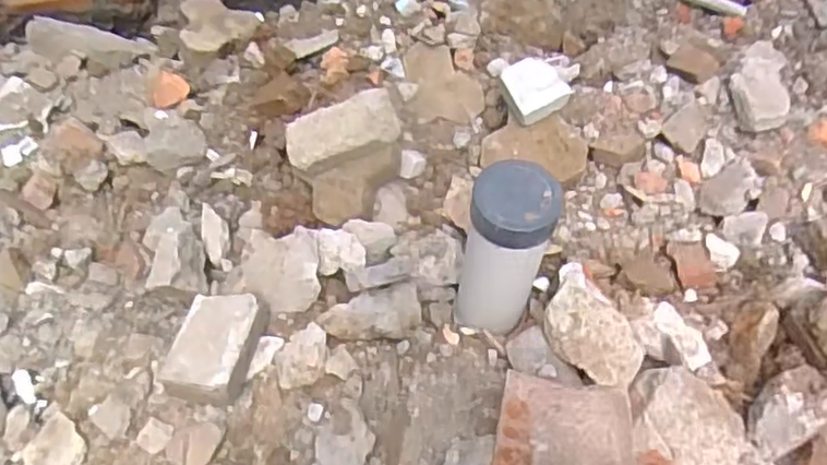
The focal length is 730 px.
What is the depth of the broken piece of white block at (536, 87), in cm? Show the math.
Endpoints: (510, 111), (567, 83)
Real span ≈ 11.9 cm
Span in the image = √((567 − 510)² + (111 − 83)²) = 64 px
Depth = focal length × real span / span in the image = 730 × 11.9 / 64 = 135.7 cm
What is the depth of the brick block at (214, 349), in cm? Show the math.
Endpoints: (238, 294), (194, 401)
Real span ≈ 18.1 cm
Span in the image = √((238 − 194)² + (401 − 294)²) = 116 px
Depth = focal length × real span / span in the image = 730 × 18.1 / 116 = 113.9 cm
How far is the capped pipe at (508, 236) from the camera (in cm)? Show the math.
Endpoints: (524, 160), (495, 334)
Real span ≈ 26.2 cm
Span in the image = √((524 − 495)² + (334 − 160)²) = 176 px
Depth = focal length × real span / span in the image = 730 × 26.2 / 176 = 108.7 cm
